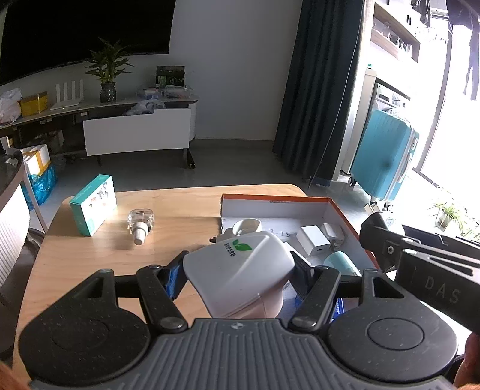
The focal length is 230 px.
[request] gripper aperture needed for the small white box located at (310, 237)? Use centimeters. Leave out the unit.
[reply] 4.3
